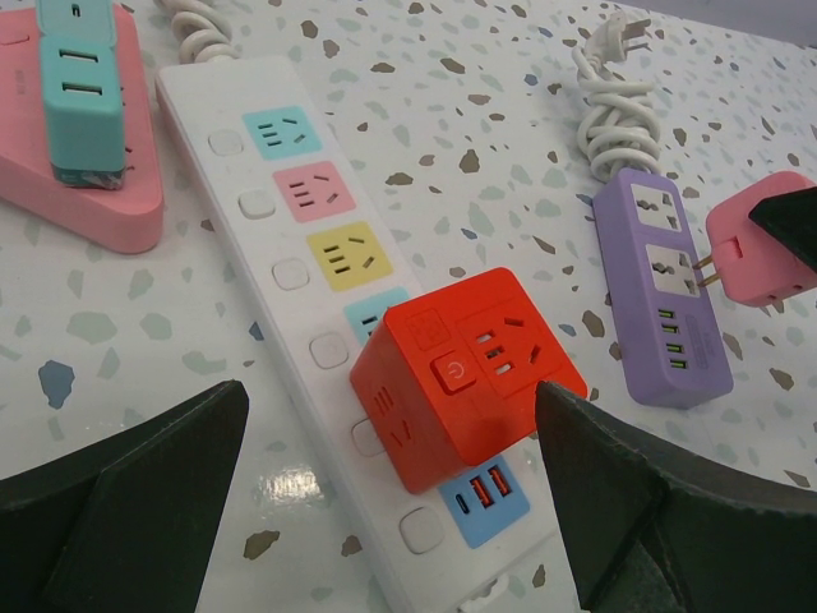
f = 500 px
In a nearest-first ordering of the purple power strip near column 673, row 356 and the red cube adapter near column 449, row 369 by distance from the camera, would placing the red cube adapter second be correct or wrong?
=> Wrong
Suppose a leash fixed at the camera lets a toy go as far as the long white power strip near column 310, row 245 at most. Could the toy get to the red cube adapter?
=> Yes
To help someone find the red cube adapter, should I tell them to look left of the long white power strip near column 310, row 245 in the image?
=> No
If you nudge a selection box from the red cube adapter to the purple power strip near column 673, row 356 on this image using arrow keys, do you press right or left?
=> Right
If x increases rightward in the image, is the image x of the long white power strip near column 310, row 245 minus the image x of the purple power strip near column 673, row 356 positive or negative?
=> Negative
